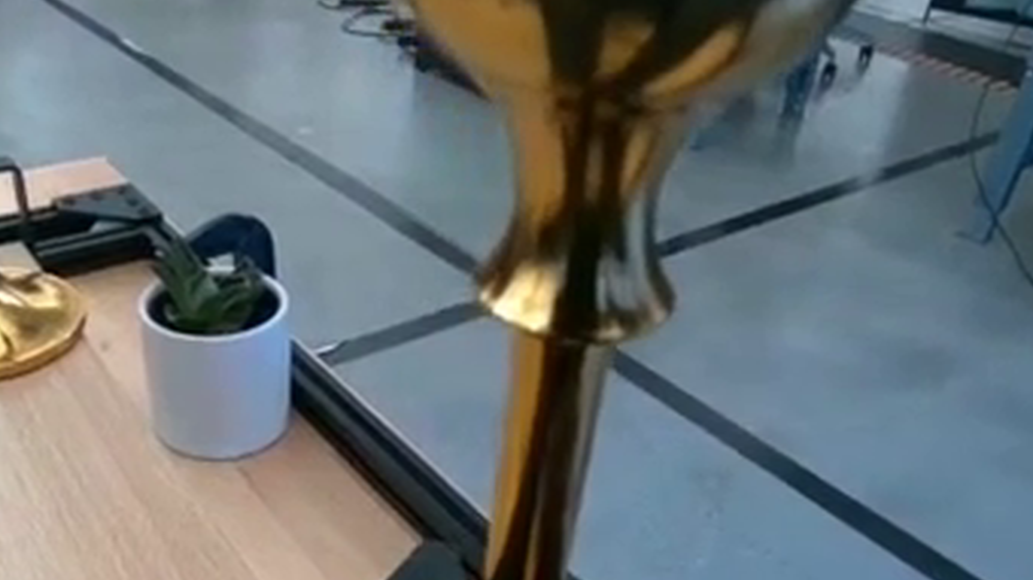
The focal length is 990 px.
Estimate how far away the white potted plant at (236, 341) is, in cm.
48.2
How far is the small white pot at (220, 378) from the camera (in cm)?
48.5
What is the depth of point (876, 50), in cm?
421.0
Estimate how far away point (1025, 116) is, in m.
2.645
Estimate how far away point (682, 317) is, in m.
2.366
